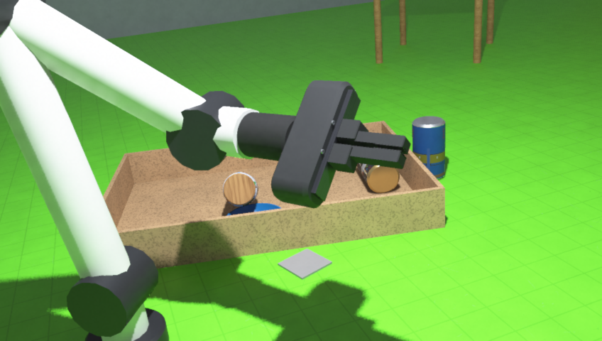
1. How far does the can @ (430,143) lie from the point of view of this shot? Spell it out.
one hundred twelve centimetres
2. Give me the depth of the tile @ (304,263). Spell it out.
eighty-nine centimetres
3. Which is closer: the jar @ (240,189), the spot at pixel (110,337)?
the spot at pixel (110,337)
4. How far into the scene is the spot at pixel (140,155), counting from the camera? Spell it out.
one hundred twenty-six centimetres
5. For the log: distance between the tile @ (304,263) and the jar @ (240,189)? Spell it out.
twenty centimetres
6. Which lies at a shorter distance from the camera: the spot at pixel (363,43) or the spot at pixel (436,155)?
the spot at pixel (436,155)
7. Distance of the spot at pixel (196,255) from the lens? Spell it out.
ninety-three centimetres
